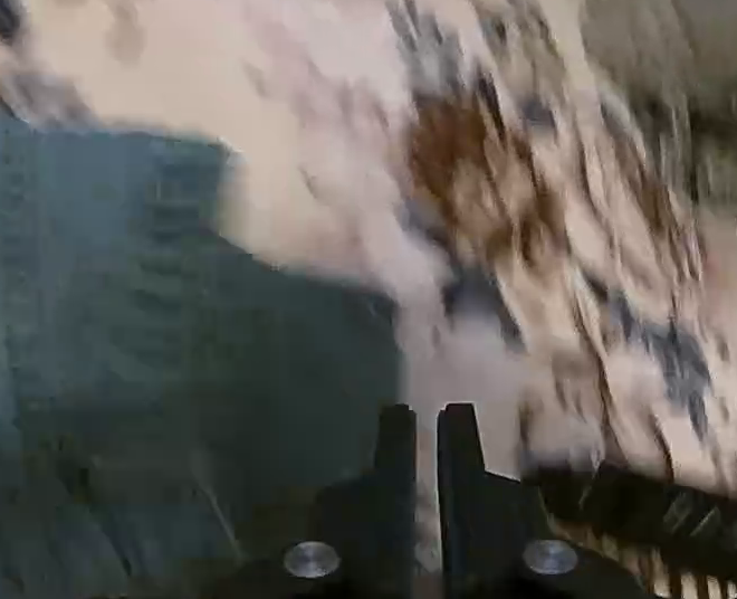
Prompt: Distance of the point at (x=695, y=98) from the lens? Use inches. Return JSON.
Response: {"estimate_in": 22.5}

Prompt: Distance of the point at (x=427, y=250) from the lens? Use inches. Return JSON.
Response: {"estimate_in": 15.0}

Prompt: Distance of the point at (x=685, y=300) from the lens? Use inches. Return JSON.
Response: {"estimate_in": 20.5}

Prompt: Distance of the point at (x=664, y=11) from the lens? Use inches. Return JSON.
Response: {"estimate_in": 22.1}

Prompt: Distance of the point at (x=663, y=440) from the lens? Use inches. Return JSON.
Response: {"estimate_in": 17.1}

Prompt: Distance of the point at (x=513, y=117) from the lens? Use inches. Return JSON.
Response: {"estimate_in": 18.8}

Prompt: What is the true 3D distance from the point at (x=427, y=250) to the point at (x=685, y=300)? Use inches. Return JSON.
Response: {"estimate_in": 10.7}

